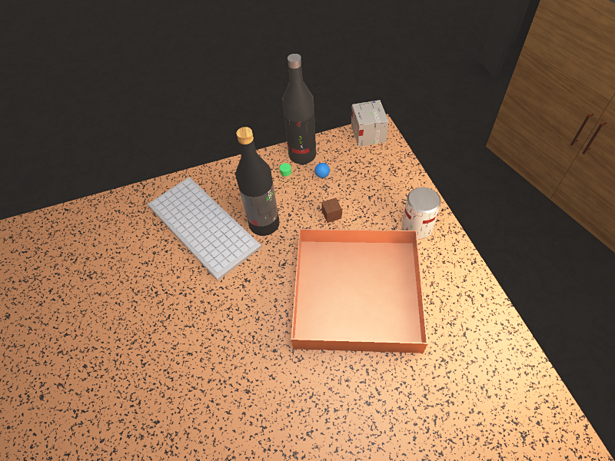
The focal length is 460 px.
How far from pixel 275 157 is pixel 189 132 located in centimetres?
153.4

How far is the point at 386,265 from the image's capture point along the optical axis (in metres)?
1.047

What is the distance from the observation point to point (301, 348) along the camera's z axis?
0.944 meters

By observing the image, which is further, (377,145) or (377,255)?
(377,145)

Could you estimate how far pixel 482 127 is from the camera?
99.86 inches

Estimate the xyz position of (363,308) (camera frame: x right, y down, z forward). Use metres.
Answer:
(0.120, 0.167, 0.990)

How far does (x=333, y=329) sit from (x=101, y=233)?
2.049 feet

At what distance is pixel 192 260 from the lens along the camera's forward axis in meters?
1.084

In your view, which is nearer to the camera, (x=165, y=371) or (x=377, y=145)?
(x=165, y=371)

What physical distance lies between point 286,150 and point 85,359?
2.321 feet

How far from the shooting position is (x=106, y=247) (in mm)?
1119

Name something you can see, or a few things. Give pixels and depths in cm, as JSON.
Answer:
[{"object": "cube", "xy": [331, 210], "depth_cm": 110.0}, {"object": "bin", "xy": [358, 292], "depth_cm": 101.2}, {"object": "bottle", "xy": [299, 115], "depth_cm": 110.1}, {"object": "keyboard", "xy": [204, 227], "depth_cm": 111.6}]

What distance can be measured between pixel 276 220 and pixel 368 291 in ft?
0.903

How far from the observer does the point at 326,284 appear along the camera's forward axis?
3.369 ft

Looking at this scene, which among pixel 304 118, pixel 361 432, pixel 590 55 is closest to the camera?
pixel 361 432

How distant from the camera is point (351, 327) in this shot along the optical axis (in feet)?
3.171

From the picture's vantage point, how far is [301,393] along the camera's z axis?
2.949 feet

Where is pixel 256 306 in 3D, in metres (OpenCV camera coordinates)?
(-0.112, 0.166, 1.009)
